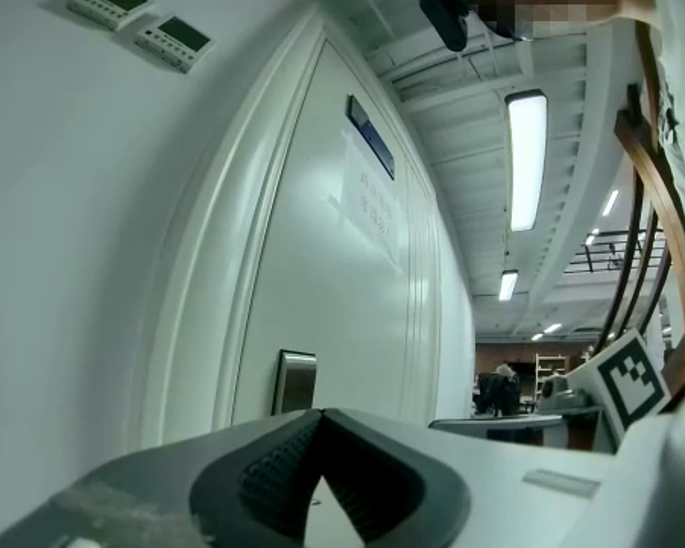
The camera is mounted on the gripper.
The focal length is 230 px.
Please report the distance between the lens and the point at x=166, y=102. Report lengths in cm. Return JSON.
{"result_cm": 18.2}
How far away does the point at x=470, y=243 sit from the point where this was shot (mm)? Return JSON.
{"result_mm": 2474}
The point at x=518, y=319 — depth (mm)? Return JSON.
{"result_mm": 4144}
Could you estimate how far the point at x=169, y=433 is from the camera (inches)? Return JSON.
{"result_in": 5.5}
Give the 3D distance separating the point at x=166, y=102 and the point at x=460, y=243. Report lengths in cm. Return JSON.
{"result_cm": 279.3}
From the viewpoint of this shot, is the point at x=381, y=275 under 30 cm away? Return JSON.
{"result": false}
